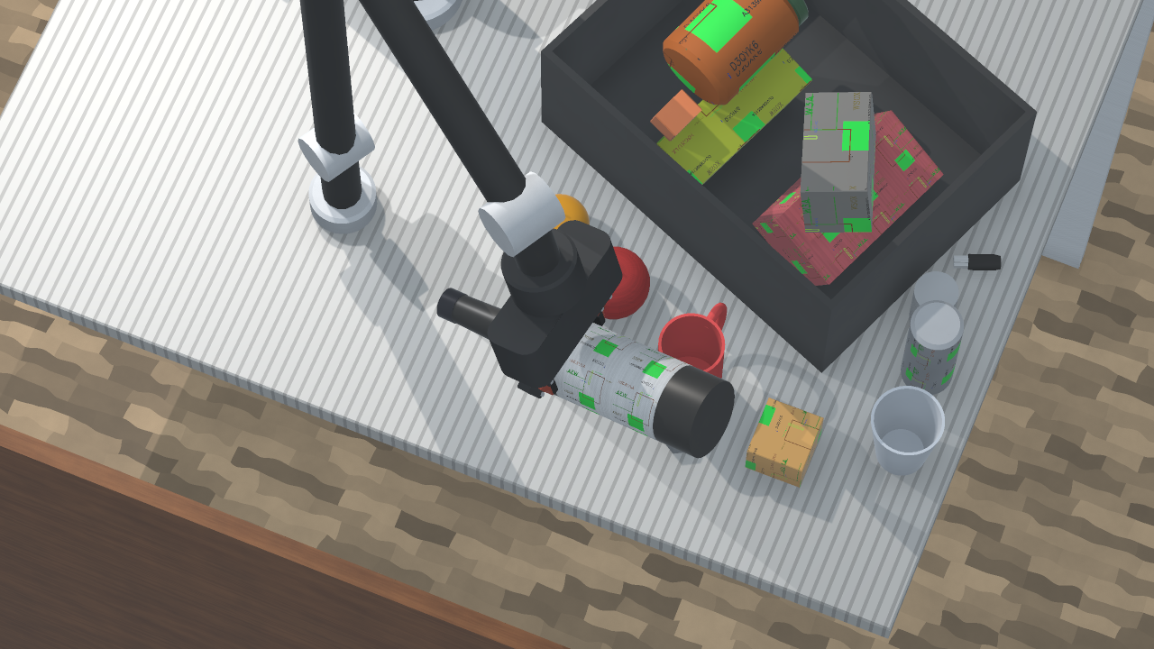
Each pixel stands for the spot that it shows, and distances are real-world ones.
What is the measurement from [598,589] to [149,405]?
1.989 feet

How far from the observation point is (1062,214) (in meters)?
5.16

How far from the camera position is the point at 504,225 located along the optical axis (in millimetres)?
3687

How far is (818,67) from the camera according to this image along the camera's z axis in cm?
439.7

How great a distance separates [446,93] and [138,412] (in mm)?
1622

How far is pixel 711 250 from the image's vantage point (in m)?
4.26

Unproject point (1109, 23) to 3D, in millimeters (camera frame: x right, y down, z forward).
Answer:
(560, -316, 4421)

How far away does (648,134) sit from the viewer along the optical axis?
14.330 feet

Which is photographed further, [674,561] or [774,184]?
[674,561]

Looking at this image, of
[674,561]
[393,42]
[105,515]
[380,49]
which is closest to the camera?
[393,42]

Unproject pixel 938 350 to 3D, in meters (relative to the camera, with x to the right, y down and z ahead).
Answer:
(0.357, 0.025, 4.144)

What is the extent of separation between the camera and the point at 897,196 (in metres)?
4.27

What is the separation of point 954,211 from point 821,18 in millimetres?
311

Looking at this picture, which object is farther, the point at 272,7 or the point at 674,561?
the point at 674,561

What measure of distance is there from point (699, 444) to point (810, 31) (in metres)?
0.72

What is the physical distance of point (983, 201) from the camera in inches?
168.92

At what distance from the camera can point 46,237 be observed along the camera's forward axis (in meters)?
4.33

